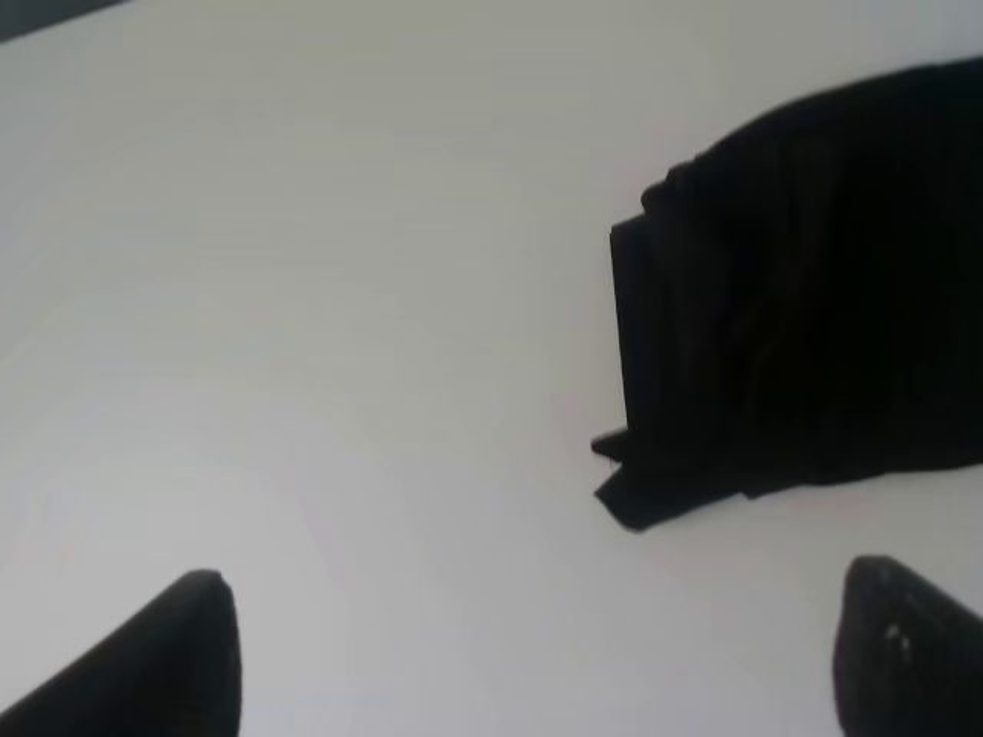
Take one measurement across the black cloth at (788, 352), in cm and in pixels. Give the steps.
True size: about 17.0 cm
Opposite edges: (788, 105), (788, 487)
Apparent size = 487 - 105 = 382 px
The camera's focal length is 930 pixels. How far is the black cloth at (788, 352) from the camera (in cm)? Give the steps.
Distance from the camera = focal length * true size / apparent size = 930 * 17.0 / 382 = 41.4 cm
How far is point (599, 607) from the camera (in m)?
0.412
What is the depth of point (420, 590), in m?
0.421
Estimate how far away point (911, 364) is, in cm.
39.9
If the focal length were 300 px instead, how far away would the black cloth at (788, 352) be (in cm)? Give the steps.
Distance from the camera = focal length * true size / apparent size = 300 * 17.0 / 382 = 13.4 cm
